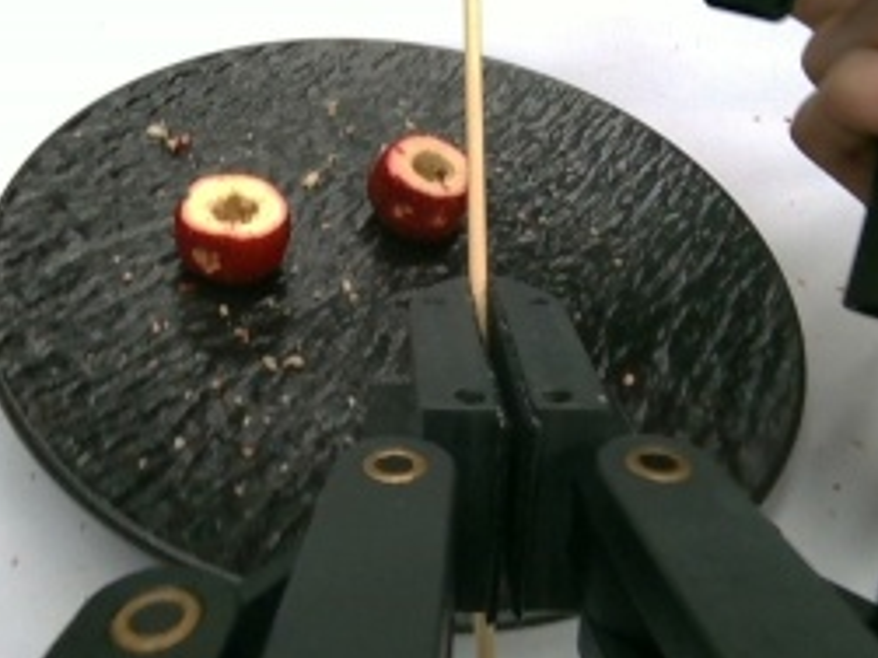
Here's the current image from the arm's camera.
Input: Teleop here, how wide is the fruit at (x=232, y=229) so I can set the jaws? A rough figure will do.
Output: Approximately 3 cm.
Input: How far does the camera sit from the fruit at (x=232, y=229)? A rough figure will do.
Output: Looks like 19 cm.
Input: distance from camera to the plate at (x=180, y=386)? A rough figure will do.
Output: Estimated at 17 cm.
